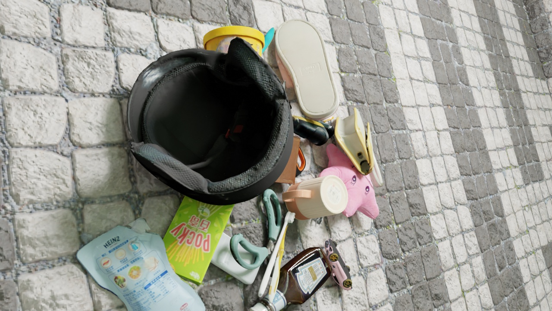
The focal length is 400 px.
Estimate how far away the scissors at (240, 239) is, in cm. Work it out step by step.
Edges: (280, 202), (237, 262)
Physical size across the line of sight ≈ 13.8 cm
Size in the image = √((280 − 237)² + (262 − 202)²) = 74 px
Distance = focal length × physical size / size in the image = 400 × 13.8 / 74 = 74.6 cm
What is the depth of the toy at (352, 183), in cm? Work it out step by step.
Edges: (327, 145), (374, 218)
Physical size across the line of sight ≈ 20.0 cm
Size in the image = √((374 − 327)² + (218 − 145)²) = 87 px
Distance = focal length × physical size / size in the image = 400 × 20.0 / 87 = 92.0 cm
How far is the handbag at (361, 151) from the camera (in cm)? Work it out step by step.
Edges: (356, 108), (376, 186)
Physical size across the line of sight ≈ 19.0 cm
Size in the image = √((376 − 356)² + (186 − 108)²) = 81 px
Distance = focal length × physical size / size in the image = 400 × 19.0 / 81 = 93.8 cm
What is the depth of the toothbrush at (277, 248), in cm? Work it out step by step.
Edges: (290, 211), (262, 296)
Physical size across the line of sight ≈ 16.9 cm
Size in the image = √((290 − 262)² + (296 − 211)²) = 89 px
Distance = focal length × physical size / size in the image = 400 × 16.9 / 89 = 76.0 cm
